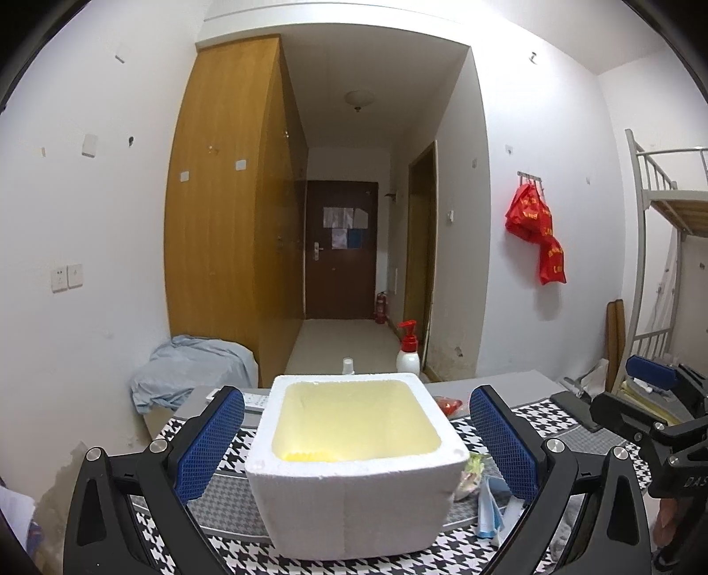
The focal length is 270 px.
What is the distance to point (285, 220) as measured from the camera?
7.267 ft

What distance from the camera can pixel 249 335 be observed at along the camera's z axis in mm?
1418

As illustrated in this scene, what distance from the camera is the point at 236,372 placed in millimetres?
1225

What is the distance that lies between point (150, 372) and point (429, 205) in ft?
8.364

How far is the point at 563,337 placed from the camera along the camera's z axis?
1.497 metres

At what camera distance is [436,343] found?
83.29 inches

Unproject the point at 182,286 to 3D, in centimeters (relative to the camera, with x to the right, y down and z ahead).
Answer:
(-98.4, -12.1, 132.2)

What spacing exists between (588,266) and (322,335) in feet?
9.428

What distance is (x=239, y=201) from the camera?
4.129 feet

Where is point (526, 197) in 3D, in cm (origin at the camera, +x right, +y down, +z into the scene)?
(94.9, -62.0, 121.4)

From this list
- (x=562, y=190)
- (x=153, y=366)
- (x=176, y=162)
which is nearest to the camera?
(x=153, y=366)

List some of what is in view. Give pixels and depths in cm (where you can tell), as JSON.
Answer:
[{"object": "houndstooth mat", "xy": [230, 548]}, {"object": "white foam box", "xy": [354, 477], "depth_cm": 16.8}]

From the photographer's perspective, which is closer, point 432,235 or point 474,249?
point 474,249

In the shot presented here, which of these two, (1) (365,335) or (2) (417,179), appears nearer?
(2) (417,179)

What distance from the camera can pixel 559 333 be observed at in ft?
4.871

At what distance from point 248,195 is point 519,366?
6.196 feet

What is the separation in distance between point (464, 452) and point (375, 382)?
0.518 feet

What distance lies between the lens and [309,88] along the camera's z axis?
72.25 inches
